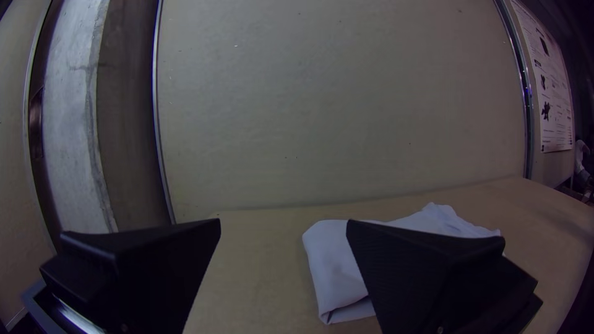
Prompt: Pick the farther one: the spot at pixel [232, 278] or the spot at pixel [351, 80].
Response: Looks like the spot at pixel [351, 80].

Prompt: Along the viewing direction, how far away is the spot at pixel [159, 96]?
Response: Close to 55.1 cm.

Prompt: Of the spot at pixel [198, 17] and the spot at pixel [120, 81], which has the smaller depth?
Response: The spot at pixel [120, 81] is closest.

Prompt: Find the depth of the spot at pixel [224, 196].
Response: That's 60.7 cm.

